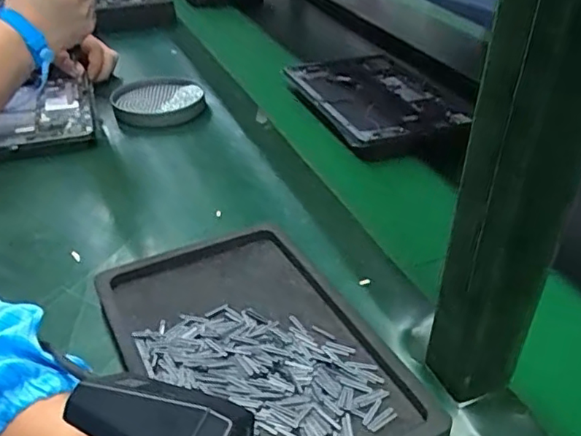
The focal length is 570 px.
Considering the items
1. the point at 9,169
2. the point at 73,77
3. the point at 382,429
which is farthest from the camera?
the point at 73,77

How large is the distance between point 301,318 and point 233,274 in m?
0.08

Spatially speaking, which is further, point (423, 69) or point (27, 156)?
point (423, 69)

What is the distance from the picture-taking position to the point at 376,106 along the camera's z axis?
73.6cm

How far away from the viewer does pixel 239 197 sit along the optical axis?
1.900ft

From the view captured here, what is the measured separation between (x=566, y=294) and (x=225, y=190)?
341 mm

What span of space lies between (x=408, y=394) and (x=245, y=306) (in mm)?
139

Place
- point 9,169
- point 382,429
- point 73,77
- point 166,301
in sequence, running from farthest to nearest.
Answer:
1. point 73,77
2. point 9,169
3. point 166,301
4. point 382,429

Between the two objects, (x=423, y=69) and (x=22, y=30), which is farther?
(x=423, y=69)

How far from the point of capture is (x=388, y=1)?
4.418 feet

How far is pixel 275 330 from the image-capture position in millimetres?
394

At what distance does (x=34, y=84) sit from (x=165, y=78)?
6.31 inches

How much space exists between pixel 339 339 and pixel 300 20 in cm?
101.3

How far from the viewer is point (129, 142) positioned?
70.6cm

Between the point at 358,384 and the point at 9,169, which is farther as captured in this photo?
the point at 9,169

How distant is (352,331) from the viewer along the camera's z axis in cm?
39.1

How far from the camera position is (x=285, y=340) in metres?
0.39

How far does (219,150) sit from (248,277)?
9.83 inches

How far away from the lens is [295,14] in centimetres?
127.2

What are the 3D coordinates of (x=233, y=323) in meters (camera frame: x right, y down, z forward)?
(-0.040, 0.075, 0.403)

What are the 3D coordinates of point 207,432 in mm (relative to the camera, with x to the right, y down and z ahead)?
(-30, 77, 200)

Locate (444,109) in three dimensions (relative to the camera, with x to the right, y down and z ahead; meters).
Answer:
(0.193, -0.134, 0.706)

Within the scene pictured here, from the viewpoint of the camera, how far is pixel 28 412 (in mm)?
257
